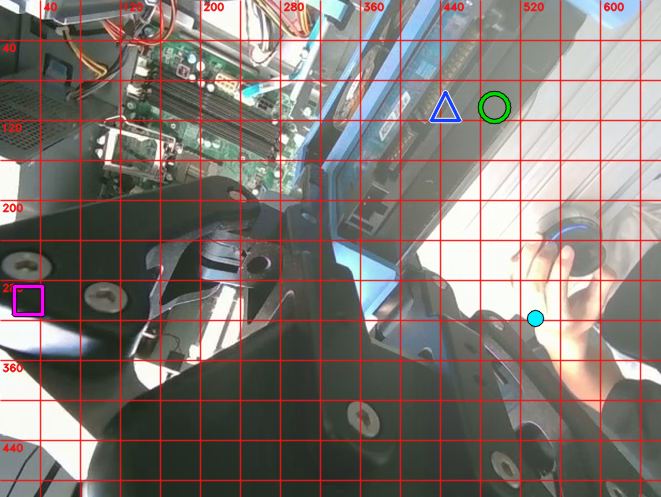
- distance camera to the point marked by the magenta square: 6 cm
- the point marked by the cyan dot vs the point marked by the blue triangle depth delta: 39 cm
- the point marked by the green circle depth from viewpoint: 11 cm
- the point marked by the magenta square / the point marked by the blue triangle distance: 10 cm
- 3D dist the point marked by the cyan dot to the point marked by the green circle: 45 cm
